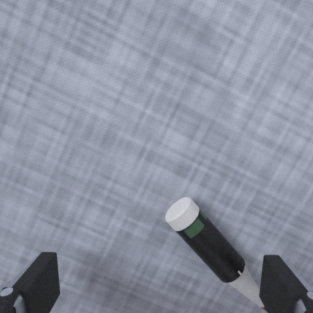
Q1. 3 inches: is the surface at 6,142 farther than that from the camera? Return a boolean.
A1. True

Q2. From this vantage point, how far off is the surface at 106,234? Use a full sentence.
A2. Along the camera's viewing axis, the surface at 106,234 is 6 inches out.

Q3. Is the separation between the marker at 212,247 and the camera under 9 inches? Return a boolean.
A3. True

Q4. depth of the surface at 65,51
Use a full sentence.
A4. The estimated depth of the surface at 65,51 from the camera is 5 inches.

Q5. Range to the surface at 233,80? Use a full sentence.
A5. The distance from the camera to the surface at 233,80 is 5 inches.

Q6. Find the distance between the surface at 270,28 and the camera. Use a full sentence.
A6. From where the picture was taken, the surface at 270,28 is about 5 inches away.

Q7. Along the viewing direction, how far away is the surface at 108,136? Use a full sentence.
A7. The camera is separated from the surface at 108,136 by 5 inches.

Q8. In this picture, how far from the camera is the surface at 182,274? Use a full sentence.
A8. From the viewpoint of this photo, the surface at 182,274 is 6 inches away.

